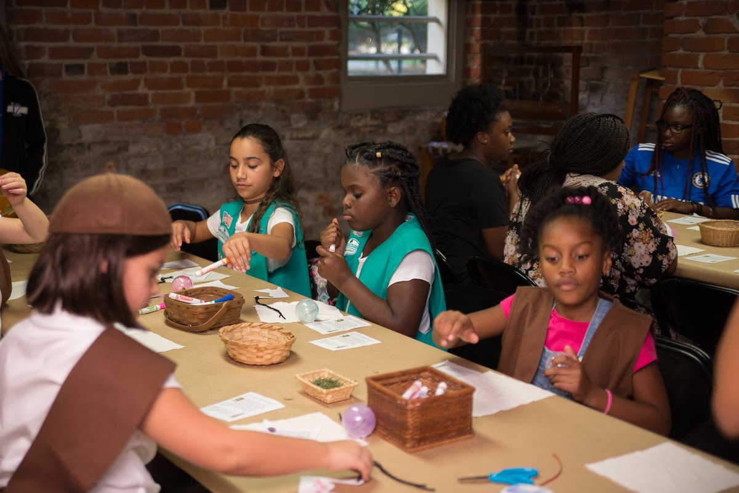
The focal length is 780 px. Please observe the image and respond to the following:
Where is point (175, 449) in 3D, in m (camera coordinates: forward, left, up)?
(1.33, 0.33, -0.35)

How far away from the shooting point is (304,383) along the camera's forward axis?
189 cm

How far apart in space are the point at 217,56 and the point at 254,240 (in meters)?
3.05

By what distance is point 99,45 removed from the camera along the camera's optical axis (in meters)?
5.00

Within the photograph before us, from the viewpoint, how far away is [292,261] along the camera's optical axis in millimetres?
3277

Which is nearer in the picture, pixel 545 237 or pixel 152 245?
pixel 152 245

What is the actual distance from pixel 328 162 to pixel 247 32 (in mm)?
1197

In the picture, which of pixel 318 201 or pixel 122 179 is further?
pixel 318 201

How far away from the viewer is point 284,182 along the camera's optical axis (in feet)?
10.8

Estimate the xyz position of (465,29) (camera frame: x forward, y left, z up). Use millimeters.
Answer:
(6828, -847, 1904)

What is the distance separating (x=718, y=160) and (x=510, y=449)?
343 centimetres

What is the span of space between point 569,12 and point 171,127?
11.5 feet

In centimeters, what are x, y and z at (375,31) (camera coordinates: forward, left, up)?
(642, -5, 177)

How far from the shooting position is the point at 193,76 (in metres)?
5.45

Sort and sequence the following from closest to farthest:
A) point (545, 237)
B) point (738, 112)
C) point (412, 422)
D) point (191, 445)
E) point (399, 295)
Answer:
1. point (191, 445)
2. point (412, 422)
3. point (545, 237)
4. point (399, 295)
5. point (738, 112)

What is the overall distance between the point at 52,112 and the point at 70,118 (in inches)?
4.5

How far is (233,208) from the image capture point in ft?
11.1

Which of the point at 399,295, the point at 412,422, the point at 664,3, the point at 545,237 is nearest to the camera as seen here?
the point at 412,422

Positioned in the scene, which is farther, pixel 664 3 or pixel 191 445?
pixel 664 3

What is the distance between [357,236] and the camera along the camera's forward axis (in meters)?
2.91

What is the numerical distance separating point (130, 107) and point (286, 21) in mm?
1381

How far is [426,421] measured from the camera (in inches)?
63.9

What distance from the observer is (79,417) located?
1.31 m
